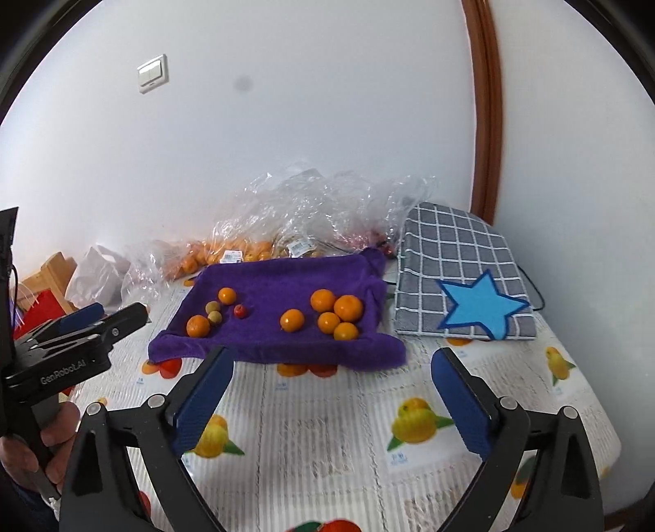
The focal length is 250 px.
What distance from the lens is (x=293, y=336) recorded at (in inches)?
14.47

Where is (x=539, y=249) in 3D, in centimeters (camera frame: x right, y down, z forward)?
(45.7, -6.1, 41.2)

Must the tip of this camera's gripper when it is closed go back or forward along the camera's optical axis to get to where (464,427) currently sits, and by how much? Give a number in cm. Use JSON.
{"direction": "back", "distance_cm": 5.8}

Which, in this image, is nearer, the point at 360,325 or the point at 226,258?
the point at 360,325

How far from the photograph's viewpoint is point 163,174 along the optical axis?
1.669ft

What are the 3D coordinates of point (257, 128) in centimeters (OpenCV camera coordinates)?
(-16.6, -33.8, 48.4)

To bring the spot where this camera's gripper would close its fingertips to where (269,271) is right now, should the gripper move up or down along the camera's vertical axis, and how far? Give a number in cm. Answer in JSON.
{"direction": "up", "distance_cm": 4.7}

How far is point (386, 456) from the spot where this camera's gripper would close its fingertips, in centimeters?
18.2

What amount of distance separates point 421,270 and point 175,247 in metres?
0.54

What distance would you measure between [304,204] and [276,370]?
359 mm

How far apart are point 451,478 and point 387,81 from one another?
701 millimetres

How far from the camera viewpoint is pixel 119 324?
12.2 cm

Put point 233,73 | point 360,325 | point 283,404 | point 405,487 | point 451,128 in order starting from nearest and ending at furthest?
1. point 405,487
2. point 283,404
3. point 360,325
4. point 233,73
5. point 451,128

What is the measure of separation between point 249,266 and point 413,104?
522mm

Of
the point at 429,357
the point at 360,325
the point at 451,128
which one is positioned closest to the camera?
the point at 429,357

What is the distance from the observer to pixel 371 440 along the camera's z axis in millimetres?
232

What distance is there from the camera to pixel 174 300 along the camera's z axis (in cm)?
47.0

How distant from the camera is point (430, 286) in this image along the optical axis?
0.40 meters

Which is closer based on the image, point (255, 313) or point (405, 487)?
point (405, 487)

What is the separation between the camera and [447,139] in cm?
51.6

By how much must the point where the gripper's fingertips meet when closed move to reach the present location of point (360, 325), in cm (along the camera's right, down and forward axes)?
(4.0, 3.2, 22.7)

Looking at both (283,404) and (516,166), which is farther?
(516,166)

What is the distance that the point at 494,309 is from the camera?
0.33 meters

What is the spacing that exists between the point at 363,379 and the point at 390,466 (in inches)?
4.71

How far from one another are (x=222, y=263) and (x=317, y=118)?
38.1 cm

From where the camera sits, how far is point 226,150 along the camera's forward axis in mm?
503

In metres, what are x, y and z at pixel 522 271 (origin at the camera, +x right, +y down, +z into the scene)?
(0.454, -0.013, 0.474)
